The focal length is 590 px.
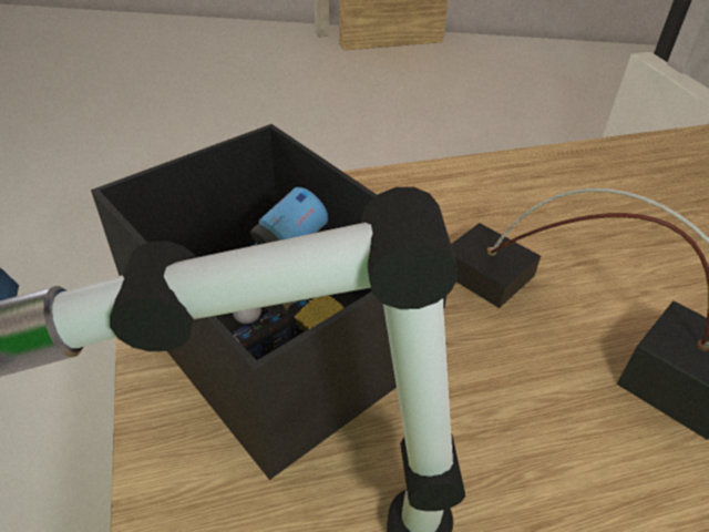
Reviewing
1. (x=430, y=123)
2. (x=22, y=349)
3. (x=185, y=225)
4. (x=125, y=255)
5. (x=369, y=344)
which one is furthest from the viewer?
(x=430, y=123)

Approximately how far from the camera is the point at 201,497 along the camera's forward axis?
2.346 ft

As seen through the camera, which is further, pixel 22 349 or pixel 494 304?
pixel 494 304

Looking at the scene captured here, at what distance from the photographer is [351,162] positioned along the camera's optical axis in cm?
241.4

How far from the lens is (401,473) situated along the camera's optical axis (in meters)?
0.745

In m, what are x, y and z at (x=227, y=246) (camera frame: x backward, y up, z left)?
(-1.024, 0.034, 0.221)

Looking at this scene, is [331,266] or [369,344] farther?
[369,344]

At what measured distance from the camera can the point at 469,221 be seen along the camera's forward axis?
3.735 feet

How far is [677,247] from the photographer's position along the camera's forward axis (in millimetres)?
1096

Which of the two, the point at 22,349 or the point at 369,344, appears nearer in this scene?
the point at 22,349

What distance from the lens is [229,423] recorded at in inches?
30.20

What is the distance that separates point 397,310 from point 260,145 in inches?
24.21

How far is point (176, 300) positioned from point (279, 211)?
0.396 metres

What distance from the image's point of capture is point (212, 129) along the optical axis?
2.584 metres

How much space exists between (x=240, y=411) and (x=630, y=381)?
544mm

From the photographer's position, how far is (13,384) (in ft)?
5.122

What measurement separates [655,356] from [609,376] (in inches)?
3.79

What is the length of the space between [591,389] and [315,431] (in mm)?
406

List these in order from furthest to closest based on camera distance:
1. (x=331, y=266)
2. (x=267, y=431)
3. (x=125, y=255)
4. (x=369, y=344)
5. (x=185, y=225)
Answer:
1. (x=185, y=225)
2. (x=125, y=255)
3. (x=369, y=344)
4. (x=267, y=431)
5. (x=331, y=266)

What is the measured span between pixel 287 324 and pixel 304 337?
0.814ft

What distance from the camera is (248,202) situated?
1.002m

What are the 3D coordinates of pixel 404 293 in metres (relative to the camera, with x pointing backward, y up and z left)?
(-0.381, -0.018, -0.033)

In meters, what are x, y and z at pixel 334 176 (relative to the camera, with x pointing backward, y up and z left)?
(-0.865, 0.131, 0.030)
